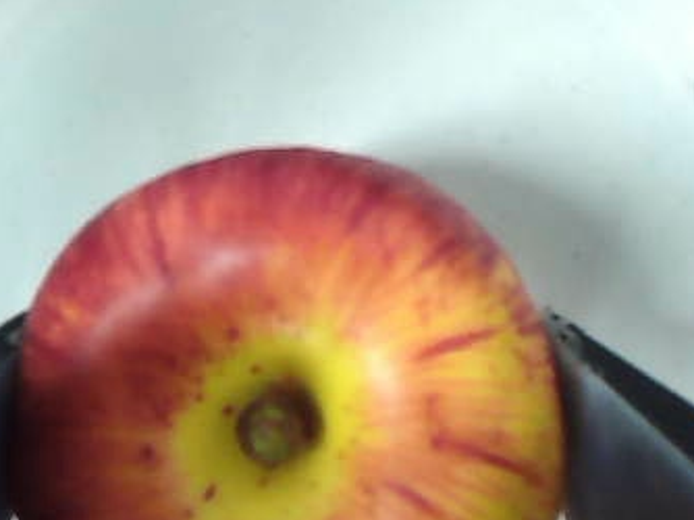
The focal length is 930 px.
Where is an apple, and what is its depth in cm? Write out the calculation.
Pixel: (285, 379)
Edges: (17, 403), (557, 403)
Size in the image = 557 - 17 = 540 px
Actual size ≈ 6.2 cm
Distance = focal length * actual size / size in the image = 930 * 6.2 / 540 = 10.7 cm
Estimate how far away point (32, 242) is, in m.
0.174
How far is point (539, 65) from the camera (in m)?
0.161
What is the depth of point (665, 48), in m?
0.153
